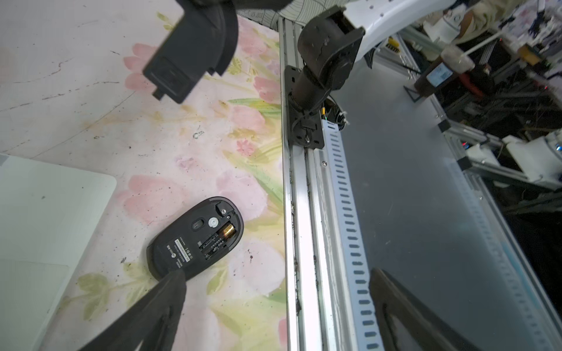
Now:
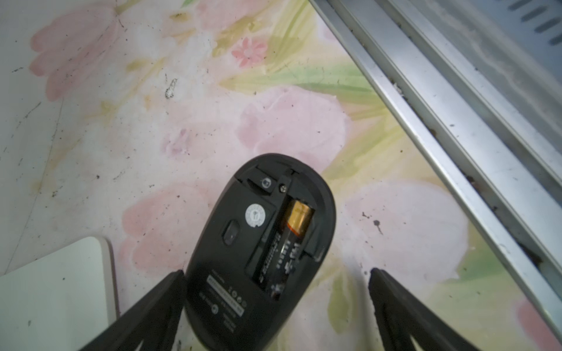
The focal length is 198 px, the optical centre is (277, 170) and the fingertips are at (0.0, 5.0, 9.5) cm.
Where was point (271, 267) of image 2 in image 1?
[208, 246]
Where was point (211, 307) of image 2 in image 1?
[172, 254]
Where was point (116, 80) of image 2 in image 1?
[172, 107]
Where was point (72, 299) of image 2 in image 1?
[81, 202]
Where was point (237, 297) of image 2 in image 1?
[188, 253]
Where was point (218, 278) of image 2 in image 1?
[182, 242]
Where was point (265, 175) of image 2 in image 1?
[224, 207]
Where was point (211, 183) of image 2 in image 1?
[190, 193]
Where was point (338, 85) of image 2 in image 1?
[271, 190]
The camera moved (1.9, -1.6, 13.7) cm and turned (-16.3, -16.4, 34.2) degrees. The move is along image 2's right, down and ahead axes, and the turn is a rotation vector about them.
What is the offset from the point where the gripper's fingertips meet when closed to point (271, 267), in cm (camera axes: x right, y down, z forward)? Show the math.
Match in image 1: (208, 246)
Lens distortion: small
Without the rotation = (208, 246) rotated by (16.3, 16.4, -34.2) degrees = (300, 195)
Parallax in y = 195 - 267 = -72 px
Pixels from centre = 195 - 170 = 25 px
Depth = (focal length * move down - pixels from centre * move ahead) / parallax = (198 * (-1.6) - 25 * 13.7) / (-72) = (-316.8 - 342.5) / (-72) = -659.3 / (-72) = 9.2 cm
Right of the camera: about -0.3 cm
Down from the camera: about 4.2 cm
From the fingertips = (right, down, depth) - fingertips = (-0.3, 4.2, 9.2) - (0.0, 5.0, 9.5) = (-0.3, -0.8, -0.3) cm
Between the fingers? yes
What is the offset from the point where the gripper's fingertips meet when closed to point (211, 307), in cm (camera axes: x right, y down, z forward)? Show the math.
Match in image 1: (172, 254)
Lens distortion: small
Without the rotation = (172, 254) rotated by (16.3, 16.4, -34.2) degrees = (279, 214)
Parallax in y = 214 - 307 = -93 px
Pixels from centre = 214 - 170 = 44 px
Depth = (focal length * move down - pixels from centre * move ahead) / parallax = (198 * (-1.6) - 44 * 13.7) / (-93) = (-316.8 - 602.8) / (-93) = -919.6 / (-93) = 9.9 cm
Right of the camera: about -3.3 cm
Down from the camera: about 6.4 cm
From the fingertips = (right, down, depth) - fingertips = (-3.3, 6.4, 9.9) - (0.0, 5.0, 9.5) = (-3.3, 1.4, 0.4) cm
Between the fingers? maybe
